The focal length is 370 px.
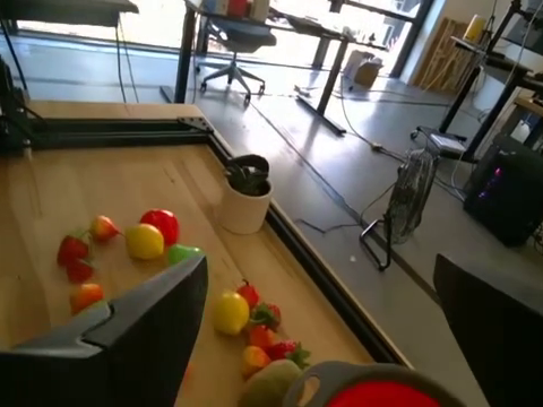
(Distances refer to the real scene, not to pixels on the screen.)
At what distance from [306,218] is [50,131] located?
1591mm

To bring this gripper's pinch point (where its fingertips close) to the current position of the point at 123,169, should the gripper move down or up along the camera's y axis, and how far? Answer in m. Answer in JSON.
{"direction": "up", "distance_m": 0.077}

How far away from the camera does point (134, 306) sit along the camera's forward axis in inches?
2.84

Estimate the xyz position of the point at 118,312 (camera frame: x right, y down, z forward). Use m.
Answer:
(-0.028, 0.020, 0.070)

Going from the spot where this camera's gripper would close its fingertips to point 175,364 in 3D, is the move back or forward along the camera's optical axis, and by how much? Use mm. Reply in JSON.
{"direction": "back", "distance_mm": 24}

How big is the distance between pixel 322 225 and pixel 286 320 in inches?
65.08

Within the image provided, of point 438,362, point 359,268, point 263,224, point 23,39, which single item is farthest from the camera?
point 23,39

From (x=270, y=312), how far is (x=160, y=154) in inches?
15.65

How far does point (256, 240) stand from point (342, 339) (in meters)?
0.20

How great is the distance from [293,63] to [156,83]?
70.77 inches

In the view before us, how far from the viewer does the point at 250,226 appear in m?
0.57

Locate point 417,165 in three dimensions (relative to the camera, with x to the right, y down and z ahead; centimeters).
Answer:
(74.3, -19.2, 180.8)

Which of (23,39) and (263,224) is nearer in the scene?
(263,224)

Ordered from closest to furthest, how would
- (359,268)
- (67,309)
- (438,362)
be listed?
(67,309) < (438,362) < (359,268)

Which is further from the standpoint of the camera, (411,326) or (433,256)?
(433,256)

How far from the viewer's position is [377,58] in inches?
166.22

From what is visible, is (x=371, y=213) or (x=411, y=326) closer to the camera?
(x=411, y=326)

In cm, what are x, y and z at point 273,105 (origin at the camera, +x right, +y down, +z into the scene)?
(2.3, -89.7, 336.3)

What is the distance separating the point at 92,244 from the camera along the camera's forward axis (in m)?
0.48

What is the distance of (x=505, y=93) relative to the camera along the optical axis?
272.1cm

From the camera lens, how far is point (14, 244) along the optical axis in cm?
45.3

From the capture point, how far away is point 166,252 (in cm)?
50.4

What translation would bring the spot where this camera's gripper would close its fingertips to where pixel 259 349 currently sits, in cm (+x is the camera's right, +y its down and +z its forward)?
(-2.9, 13.9, 28.5)

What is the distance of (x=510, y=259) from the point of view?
2320 millimetres

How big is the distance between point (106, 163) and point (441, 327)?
165.8 centimetres

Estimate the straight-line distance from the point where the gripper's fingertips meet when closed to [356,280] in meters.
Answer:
1.77

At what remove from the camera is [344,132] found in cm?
324.9
